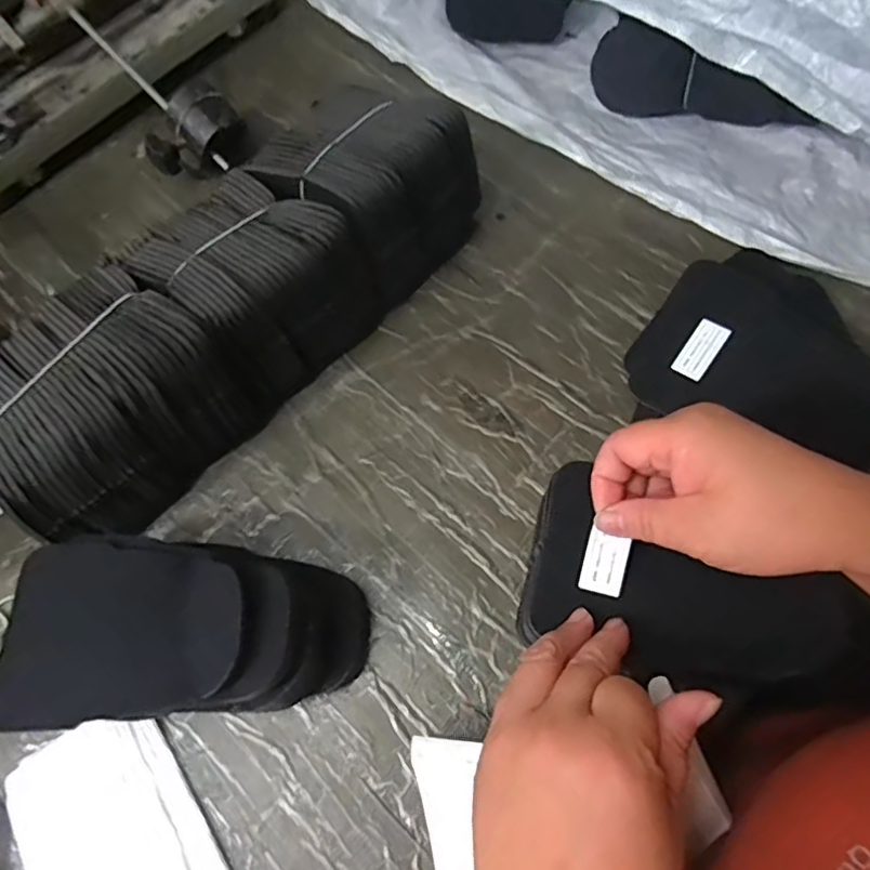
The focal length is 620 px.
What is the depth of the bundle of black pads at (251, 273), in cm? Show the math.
Edge pixels: (192, 208), (352, 348)
True size ≈ 15.8 cm
Size in pixels = √((352 − 192)² + (348 − 208)²) = 213 px
Distance from the camera = focal length × true size / size in pixels = 620 × 15.8 / 213 = 46.0 cm
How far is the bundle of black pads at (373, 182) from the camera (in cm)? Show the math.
Edge pixels: (317, 103), (462, 246)
True size ≈ 15.9 cm
Size in pixels = √((462 − 317)² + (246 − 103)²) = 204 px
Distance from the camera = focal length × true size / size in pixels = 620 × 15.9 / 204 = 48.3 cm
